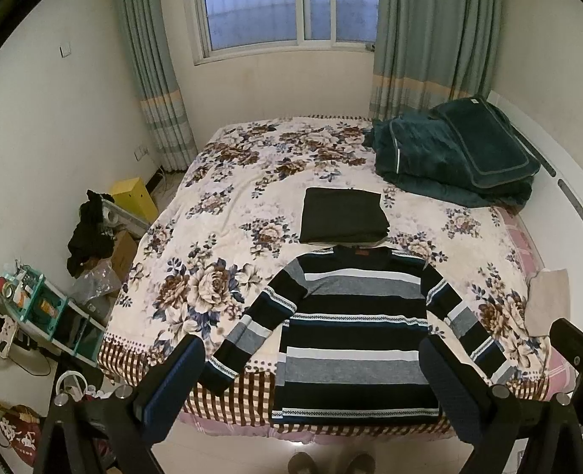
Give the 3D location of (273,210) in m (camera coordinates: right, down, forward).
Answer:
(-0.071, -0.105, 1.038)

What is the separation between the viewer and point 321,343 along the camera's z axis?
67.4cm

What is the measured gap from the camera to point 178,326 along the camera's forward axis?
0.738 m

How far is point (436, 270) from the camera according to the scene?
78.6 cm

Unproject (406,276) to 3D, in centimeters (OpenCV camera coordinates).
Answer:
(38.1, 12.6, 79.8)

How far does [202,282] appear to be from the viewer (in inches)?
33.04

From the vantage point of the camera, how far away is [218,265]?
88.2 centimetres

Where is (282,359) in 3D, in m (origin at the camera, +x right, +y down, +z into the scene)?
(-0.029, 0.331, 0.651)

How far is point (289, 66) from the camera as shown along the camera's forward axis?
60.49 inches

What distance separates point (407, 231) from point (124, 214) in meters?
1.603

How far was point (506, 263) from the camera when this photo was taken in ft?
2.578

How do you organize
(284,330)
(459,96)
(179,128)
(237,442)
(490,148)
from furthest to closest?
(179,128)
(459,96)
(237,442)
(490,148)
(284,330)

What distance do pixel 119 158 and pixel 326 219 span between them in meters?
1.736

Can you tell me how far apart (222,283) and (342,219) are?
1.512 feet

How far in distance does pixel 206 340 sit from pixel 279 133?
1.205 metres

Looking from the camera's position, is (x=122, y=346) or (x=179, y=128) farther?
(x=179, y=128)

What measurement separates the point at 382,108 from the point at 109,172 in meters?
2.003

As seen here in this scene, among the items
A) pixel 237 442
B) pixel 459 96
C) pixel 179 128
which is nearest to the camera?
pixel 237 442

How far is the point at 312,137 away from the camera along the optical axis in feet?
4.611

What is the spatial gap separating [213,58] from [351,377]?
6.869 feet

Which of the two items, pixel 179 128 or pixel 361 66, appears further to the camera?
pixel 179 128

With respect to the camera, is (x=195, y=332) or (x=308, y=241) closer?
(x=195, y=332)

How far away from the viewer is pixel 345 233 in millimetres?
853
